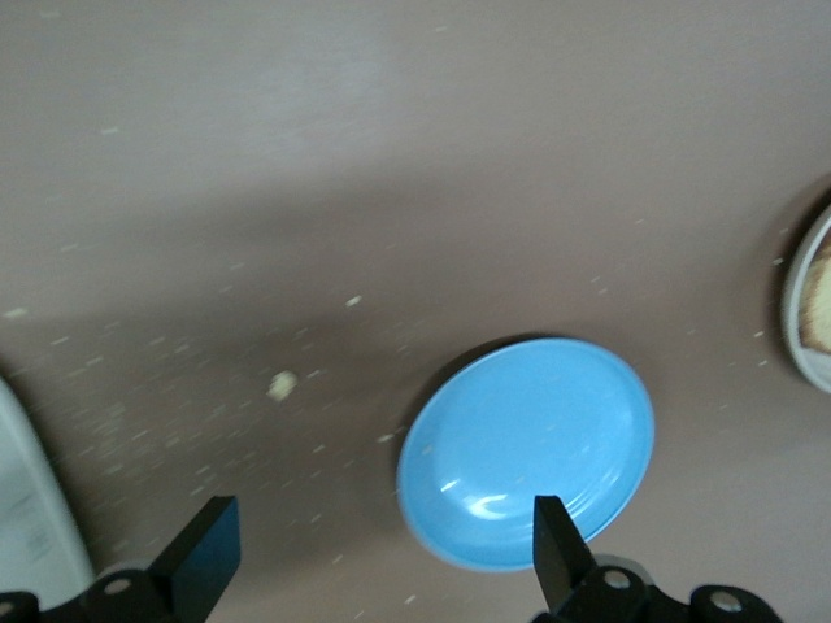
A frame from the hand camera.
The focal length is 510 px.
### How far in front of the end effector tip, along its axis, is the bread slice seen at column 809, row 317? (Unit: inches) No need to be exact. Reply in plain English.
Counting only the direction the gripper points, the bread slice seen at column 809, row 317 is ahead of the jaw tips by 9 in.

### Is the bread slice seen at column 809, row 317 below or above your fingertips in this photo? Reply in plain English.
The bread slice seen at column 809, row 317 appears above the fingertips in the photo.

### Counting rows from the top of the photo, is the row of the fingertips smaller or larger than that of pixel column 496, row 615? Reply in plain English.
The row number is smaller for the fingertips.

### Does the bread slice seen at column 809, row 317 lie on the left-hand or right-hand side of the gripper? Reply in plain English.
The lateral correction needed for the bread slice seen at column 809, row 317 is to the right.

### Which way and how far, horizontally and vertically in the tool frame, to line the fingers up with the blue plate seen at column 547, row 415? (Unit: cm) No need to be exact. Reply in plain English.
To line the gripper up with the blue plate seen at column 547, row 415 in its own frame, it should move 11 cm to the right and 3 cm down.

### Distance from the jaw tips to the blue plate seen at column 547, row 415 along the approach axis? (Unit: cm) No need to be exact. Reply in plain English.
The along-axis distance from the fingertips to the blue plate seen at column 547, row 415 works out to 22 cm.

